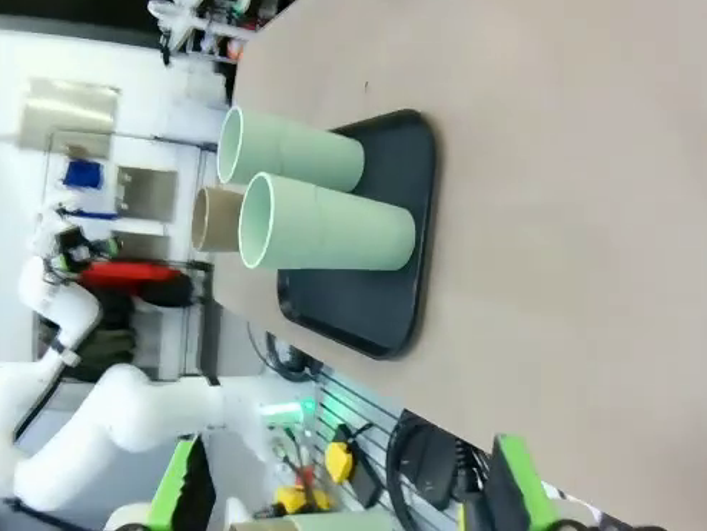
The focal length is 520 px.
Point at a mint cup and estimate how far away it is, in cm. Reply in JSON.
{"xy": [298, 225], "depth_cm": 43.5}
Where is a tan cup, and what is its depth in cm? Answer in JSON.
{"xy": [215, 213], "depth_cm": 61.3}
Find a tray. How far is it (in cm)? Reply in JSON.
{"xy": [365, 311], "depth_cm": 58.1}
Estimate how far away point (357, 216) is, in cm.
46.9
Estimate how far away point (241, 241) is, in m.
0.488
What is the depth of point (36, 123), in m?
3.441
